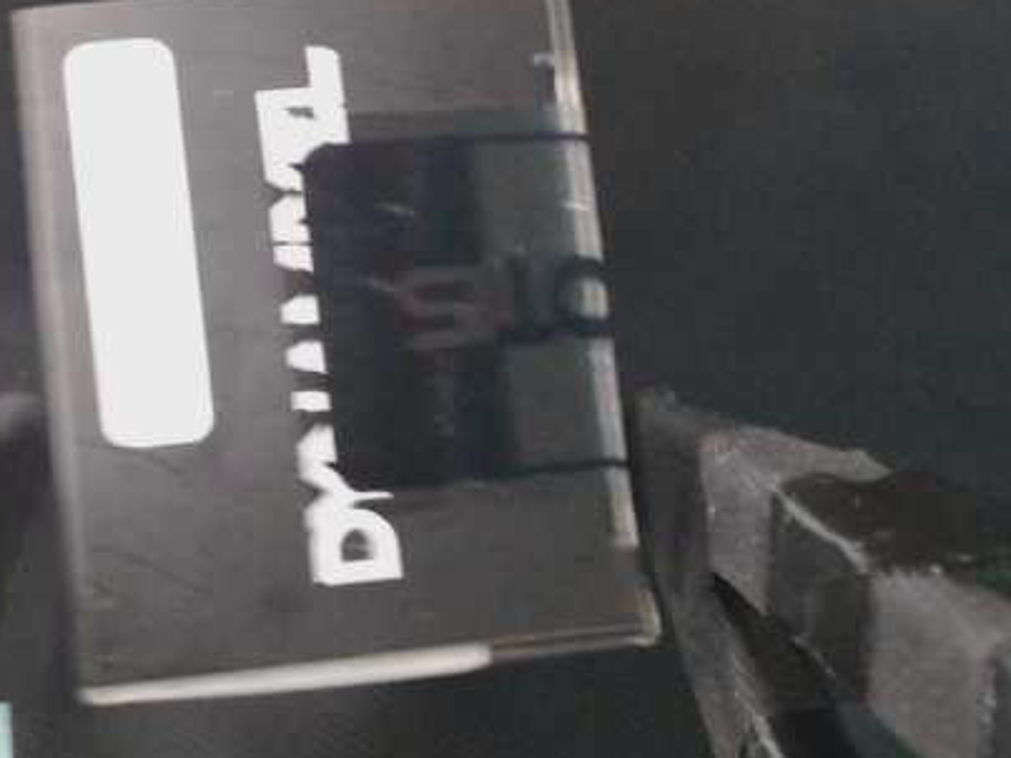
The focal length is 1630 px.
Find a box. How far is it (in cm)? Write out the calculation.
Location: (319, 269)
Edge pixels: (46, 361), (610, 303)
Size in the image = √((610 − 46)² + (361 − 303)²) = 567 px
Actual size ≈ 4.9 cm
Depth = focal length × actual size / size in the image = 1630 × 4.9 / 567 = 14.1 cm
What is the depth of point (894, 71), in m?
0.212
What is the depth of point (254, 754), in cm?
18.6
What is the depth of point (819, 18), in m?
0.212
